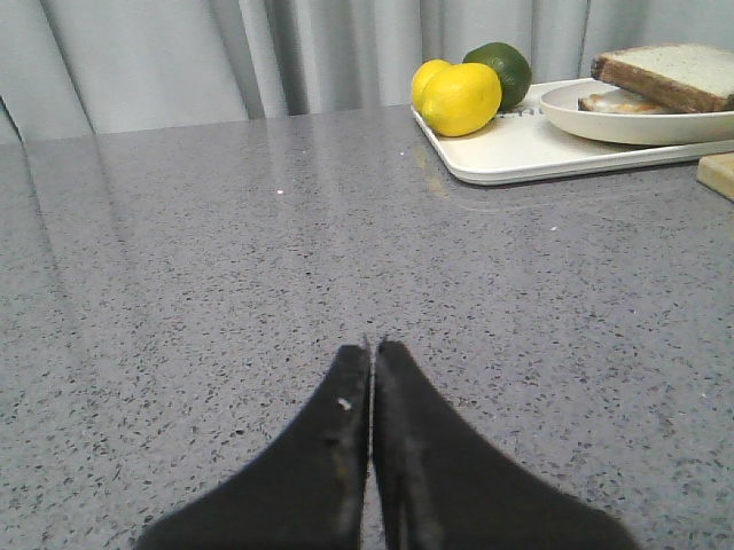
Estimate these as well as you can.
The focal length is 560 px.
Depth comparison of the point at (x=116, y=78) and the point at (x=184, y=205): the farther is the point at (x=116, y=78).
Depth comparison of the point at (x=522, y=400) and the point at (x=545, y=500): the farther is the point at (x=522, y=400).
Depth comparison of the point at (x=284, y=320) and the point at (x=705, y=56): the farther is the point at (x=705, y=56).
In the real scene, the point at (x=522, y=400) and the point at (x=284, y=320) are separated by 12cm, point to point.
The point at (x=332, y=268) appears at a camera distance of 32cm.
The distance from the point at (x=184, y=205) to the point at (x=545, y=500) is 42cm.
